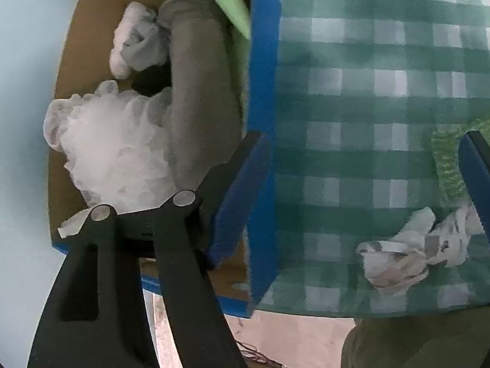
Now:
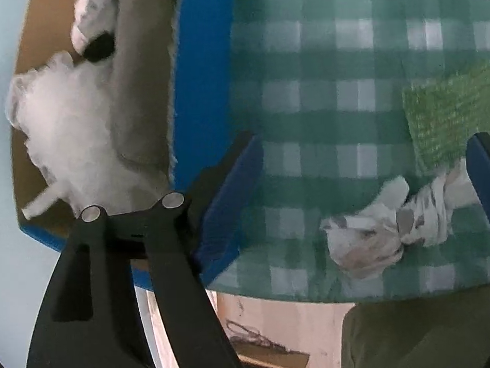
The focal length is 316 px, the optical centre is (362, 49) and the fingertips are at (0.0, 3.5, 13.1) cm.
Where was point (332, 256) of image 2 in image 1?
[366, 276]
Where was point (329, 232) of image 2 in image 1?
[365, 255]
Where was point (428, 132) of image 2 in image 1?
[452, 170]
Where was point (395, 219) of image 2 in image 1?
[423, 244]
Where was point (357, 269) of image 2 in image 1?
[390, 286]
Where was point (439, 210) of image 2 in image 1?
[461, 236]
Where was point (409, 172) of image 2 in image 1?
[435, 204]
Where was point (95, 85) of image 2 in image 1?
[149, 118]
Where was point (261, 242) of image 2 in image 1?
[299, 263]
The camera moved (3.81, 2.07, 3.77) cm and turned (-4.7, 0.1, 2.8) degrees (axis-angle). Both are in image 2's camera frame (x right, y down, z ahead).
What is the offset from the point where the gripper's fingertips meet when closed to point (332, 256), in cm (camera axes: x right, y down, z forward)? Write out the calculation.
Same point in image 1: (366, 276)
Lens distortion: too large to triangulate
Depth by eye ≈ 21.6 cm
Right of the camera ≈ -2.4 cm
Down from the camera ≈ 16.7 cm
Offset = (right, down, depth) − fingertips = (-2.4, 16.7, 21.6) − (0.0, 3.5, 13.1) = (-2.4, 13.2, 8.5) cm
Would closing now pinch that exact spot? no
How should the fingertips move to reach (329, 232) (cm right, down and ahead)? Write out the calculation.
Same point in image 1: (365, 255)
Lens distortion: too large to triangulate
Depth by eye ≈ 22.3 cm
Right of the camera ≈ -2.7 cm
Down from the camera ≈ 14.7 cm
Offset = (right, down, depth) − fingertips = (-2.7, 14.7, 22.3) − (0.0, 3.5, 13.1) = (-2.7, 11.2, 9.2) cm
Would closing now pinch that exact spot? no
